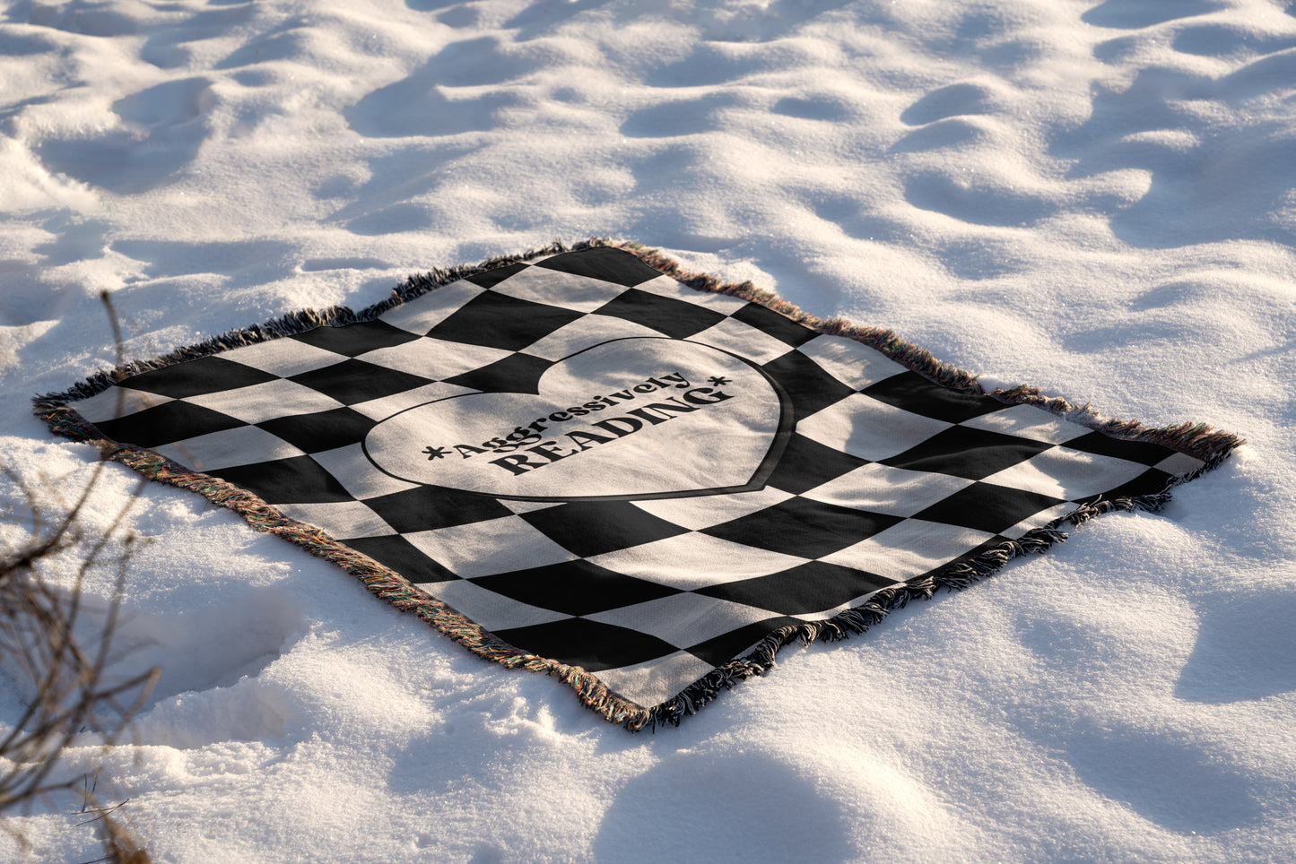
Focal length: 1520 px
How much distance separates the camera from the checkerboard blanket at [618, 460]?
approximately 7.6 feet
